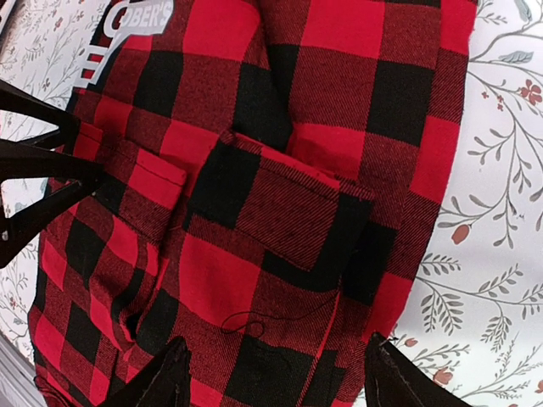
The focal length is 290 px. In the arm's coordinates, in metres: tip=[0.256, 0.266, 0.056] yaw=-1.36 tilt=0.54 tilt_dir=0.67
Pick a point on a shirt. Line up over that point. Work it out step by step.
Shirt: pixel (272, 137)
Spot straight below the gripper: (293, 321)
Offset right in the image ≈ -0.007 m
Offset up in the image ≈ 0.082 m
Image right, in the arm's axes = (cos(yaw), sin(yaw)) = (cos(-1.36), sin(-1.36)) = (0.209, -0.978)
Image up, in the arm's axes = (-sin(yaw), cos(yaw)) = (0.978, 0.209)
Move = offset right × image right + offset up × image up = -0.007 × (0.209, -0.978) + 0.082 × (0.978, 0.209) = (0.079, 0.024) m
Target = tip + move = (0.256, 0.266) + (0.079, 0.024) = (0.335, 0.290) m
Length of the move = √(0.079² + 0.024²) = 0.083 m
Lined up before moving (within 0.02 m)? 0.083 ≥ 0.02, so no
